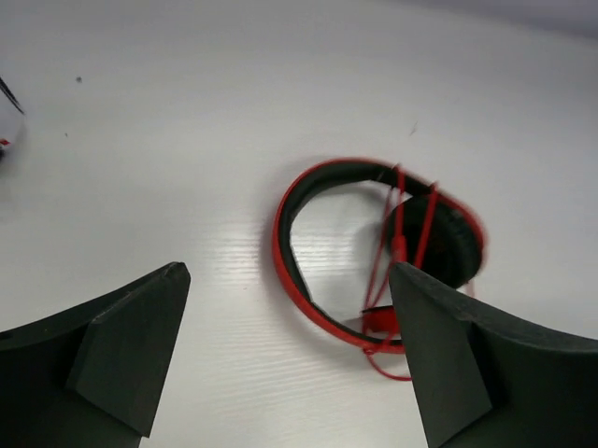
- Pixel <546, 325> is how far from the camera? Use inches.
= 15.3
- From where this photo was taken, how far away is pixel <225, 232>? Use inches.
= 12.7
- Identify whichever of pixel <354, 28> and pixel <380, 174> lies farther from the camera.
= pixel <354, 28>
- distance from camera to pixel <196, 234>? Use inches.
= 12.4
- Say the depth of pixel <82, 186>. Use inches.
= 11.8
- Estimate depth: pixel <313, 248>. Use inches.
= 13.5
